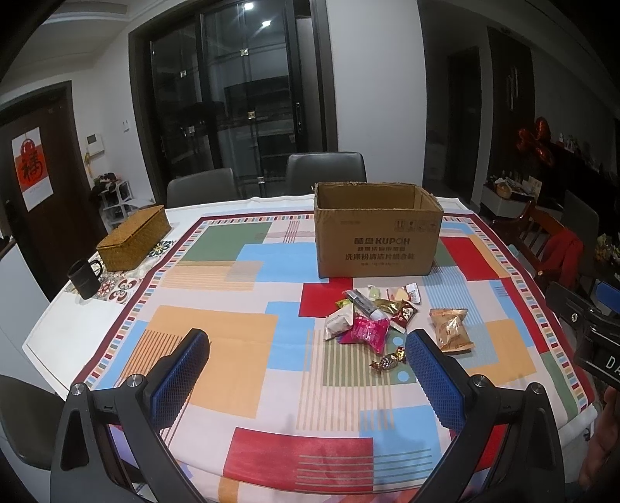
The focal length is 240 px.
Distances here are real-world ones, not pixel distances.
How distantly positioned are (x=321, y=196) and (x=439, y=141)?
3.499m

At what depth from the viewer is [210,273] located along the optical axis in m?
0.517

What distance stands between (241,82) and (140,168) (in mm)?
1116

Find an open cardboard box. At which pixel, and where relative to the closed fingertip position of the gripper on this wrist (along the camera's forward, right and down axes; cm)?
(378, 240), offset (27.6, 12.5, -7.5)

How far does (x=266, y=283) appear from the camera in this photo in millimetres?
477

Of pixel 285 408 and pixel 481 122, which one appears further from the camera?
pixel 481 122

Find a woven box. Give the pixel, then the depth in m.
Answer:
(133, 241), 0.559 m

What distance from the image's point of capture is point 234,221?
2.433 ft

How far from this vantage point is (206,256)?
1.912 ft

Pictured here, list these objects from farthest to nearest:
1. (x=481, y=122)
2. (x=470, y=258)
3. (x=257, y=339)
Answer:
1. (x=481, y=122)
2. (x=470, y=258)
3. (x=257, y=339)

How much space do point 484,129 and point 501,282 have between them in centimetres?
258.6

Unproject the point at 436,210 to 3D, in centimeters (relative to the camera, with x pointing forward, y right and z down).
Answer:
(36.2, 22.3, -9.1)

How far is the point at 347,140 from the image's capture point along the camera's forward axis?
136.4 cm

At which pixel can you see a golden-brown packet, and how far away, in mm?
(451, 329), 301 mm

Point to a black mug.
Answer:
[83,279]

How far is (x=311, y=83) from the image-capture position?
1.231 m

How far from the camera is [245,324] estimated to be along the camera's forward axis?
0.393 m

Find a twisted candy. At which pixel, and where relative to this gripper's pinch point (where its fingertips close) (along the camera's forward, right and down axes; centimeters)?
(387, 360), offset (16.7, 11.1, 9.9)

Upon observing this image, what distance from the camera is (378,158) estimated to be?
4.629 ft

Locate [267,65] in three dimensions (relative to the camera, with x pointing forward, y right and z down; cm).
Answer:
(117.3, -26.4, -132.5)

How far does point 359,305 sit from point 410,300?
0.321ft

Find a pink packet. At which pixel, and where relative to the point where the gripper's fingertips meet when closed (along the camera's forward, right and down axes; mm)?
(368,330), offset (196, 89, 62)

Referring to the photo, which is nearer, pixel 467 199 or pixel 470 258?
pixel 470 258
